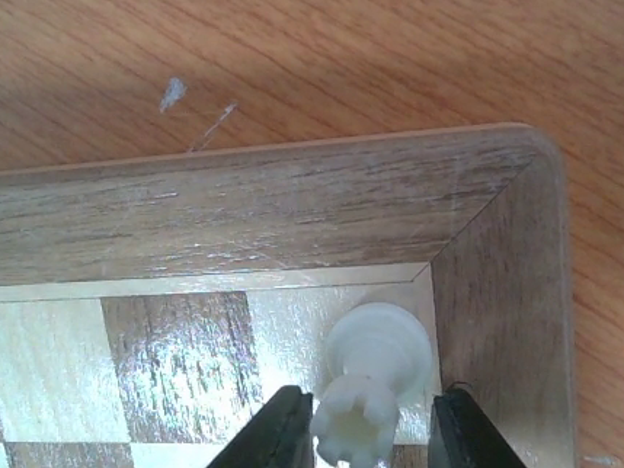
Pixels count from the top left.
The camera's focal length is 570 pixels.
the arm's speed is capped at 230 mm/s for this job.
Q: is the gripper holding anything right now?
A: it doesn't look like it has a firm hold yet, but its two black fingers are on either side of the white chess piece.
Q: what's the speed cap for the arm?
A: 230 mm/s
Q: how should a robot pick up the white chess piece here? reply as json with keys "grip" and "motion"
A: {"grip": "gentle, from both sides", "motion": "lift straight up"}
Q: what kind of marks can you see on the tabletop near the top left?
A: there are a couple of pale scratches or smudges on the wood.
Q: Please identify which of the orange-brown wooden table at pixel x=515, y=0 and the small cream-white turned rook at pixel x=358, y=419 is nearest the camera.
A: small cream-white turned rook
